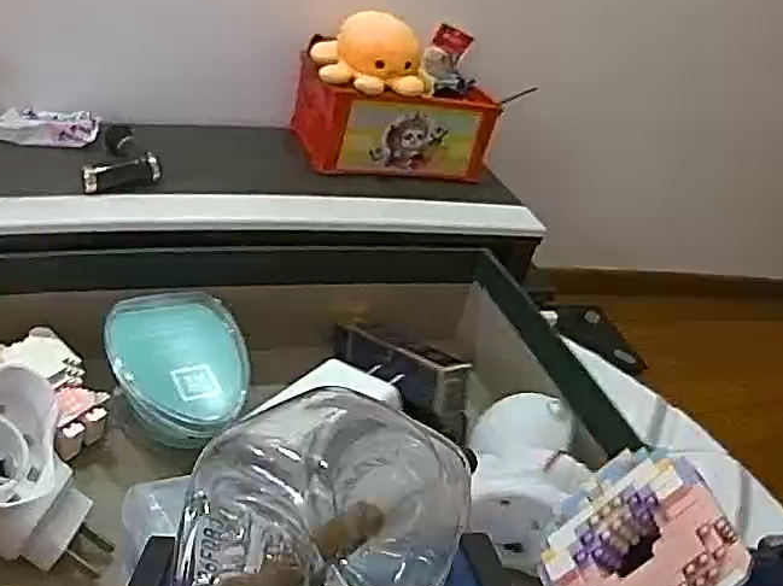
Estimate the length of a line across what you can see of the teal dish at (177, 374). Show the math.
True span: about 5.5 cm
Edge pixels: (116, 388), (247, 348)
Span in the image = sqrt((247 - 116)^2 + (388 - 348)^2) = 137 px
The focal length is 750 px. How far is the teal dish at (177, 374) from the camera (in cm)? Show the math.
Distance = focal length * true span / span in the image = 750 * 5.5 / 137 = 30.1 cm
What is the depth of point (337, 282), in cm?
33.7
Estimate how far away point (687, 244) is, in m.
1.95
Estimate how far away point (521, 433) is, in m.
0.27
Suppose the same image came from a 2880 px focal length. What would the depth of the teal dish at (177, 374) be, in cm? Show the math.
Distance = focal length * true span / span in the image = 2880 * 5.5 / 137 = 115.6 cm
